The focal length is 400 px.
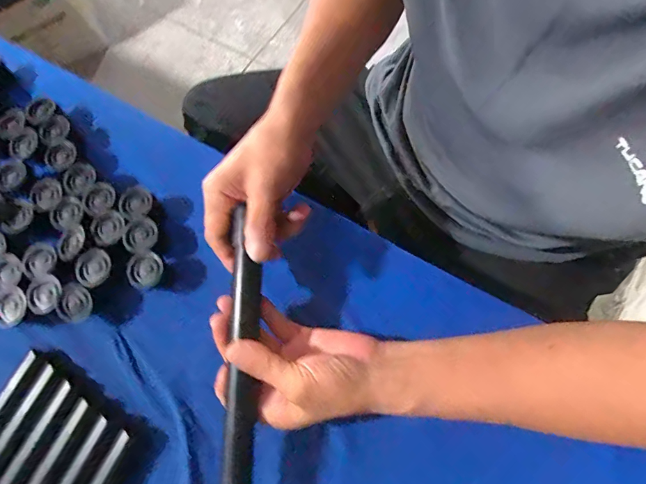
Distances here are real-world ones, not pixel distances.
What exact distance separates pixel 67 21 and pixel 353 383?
135.0 cm

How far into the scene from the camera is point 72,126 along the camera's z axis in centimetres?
45.7

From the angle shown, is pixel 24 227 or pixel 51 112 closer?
pixel 24 227

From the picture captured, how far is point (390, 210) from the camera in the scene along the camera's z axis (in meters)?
0.490

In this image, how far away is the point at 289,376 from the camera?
0.972 ft

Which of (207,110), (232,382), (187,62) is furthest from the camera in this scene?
(187,62)

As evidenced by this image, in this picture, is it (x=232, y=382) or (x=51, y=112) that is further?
(x=51, y=112)

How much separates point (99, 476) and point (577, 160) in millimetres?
444

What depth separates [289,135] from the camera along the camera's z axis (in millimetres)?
345

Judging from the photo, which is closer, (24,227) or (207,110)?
(24,227)

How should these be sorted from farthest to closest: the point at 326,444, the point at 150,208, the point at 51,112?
1. the point at 51,112
2. the point at 150,208
3. the point at 326,444

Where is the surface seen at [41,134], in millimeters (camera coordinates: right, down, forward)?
(-307, -117, 439)

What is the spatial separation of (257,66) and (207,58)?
163 mm

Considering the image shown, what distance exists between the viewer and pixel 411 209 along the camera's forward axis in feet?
1.614

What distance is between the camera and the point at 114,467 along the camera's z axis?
34.3cm

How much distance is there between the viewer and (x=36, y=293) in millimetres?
388

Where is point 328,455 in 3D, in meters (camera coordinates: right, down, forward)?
(0.005, 0.187, 0.353)

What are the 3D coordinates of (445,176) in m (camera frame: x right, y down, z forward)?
(0.127, -0.067, 0.415)

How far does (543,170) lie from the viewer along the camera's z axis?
0.979ft

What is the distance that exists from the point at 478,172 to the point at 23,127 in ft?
1.581

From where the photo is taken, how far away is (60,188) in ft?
1.398

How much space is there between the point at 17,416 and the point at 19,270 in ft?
0.446
